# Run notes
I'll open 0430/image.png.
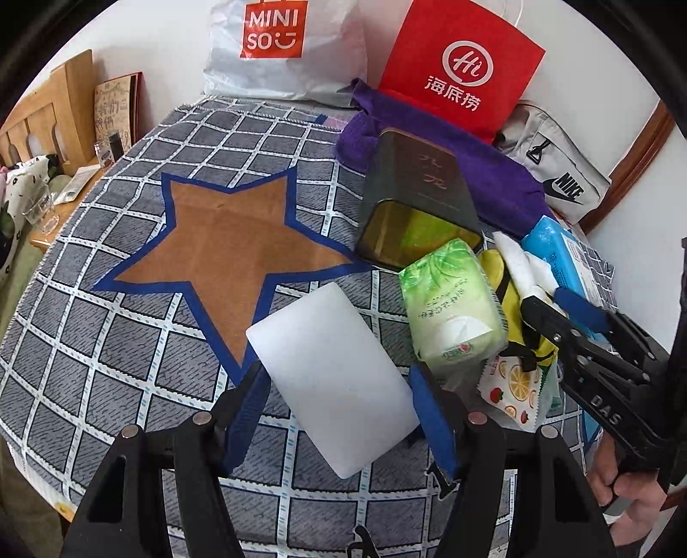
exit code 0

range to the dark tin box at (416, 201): 6 inches
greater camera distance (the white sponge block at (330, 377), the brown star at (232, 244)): the brown star
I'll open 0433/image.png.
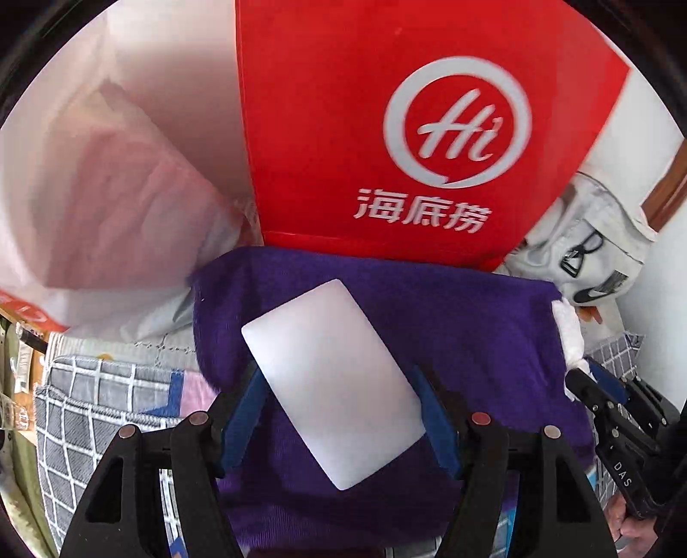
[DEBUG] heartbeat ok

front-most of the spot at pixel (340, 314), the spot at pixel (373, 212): the spot at pixel (340, 314)
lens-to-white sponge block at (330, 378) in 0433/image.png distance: 4 inches
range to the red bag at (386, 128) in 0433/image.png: 4 inches
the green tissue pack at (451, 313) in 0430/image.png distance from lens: 6 inches
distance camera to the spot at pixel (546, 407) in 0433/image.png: 7 inches
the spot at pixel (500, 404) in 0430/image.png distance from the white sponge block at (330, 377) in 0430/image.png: 5 inches
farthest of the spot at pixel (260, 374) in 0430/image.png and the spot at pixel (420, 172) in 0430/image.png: the spot at pixel (420, 172) in 0430/image.png
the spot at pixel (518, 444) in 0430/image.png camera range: 2 inches
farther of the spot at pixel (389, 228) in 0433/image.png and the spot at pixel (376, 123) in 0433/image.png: the spot at pixel (389, 228) in 0433/image.png
